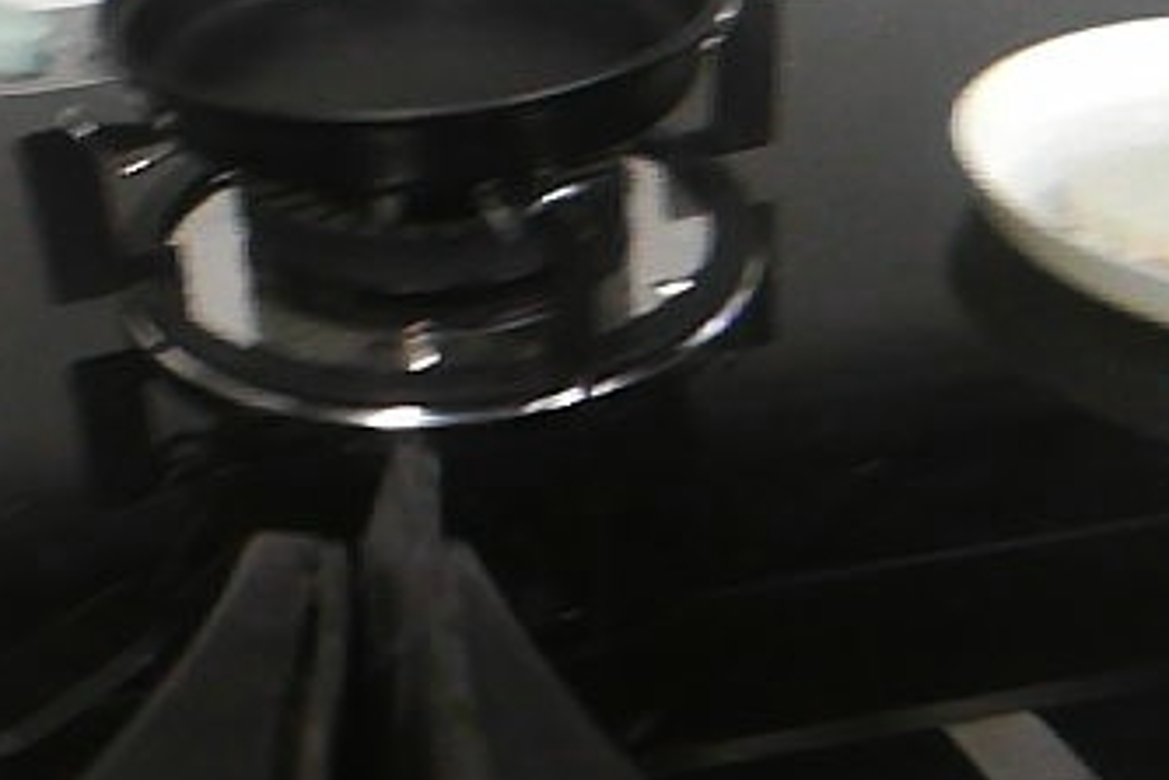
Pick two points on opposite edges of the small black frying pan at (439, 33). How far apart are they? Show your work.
Actual span ≈ 15.4 cm
Edges: (106, 38), (715, 38)
Span in the image = 715 - 106 = 609 px
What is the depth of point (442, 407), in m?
0.412
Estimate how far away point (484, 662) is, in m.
0.098
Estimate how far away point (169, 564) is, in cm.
38.0
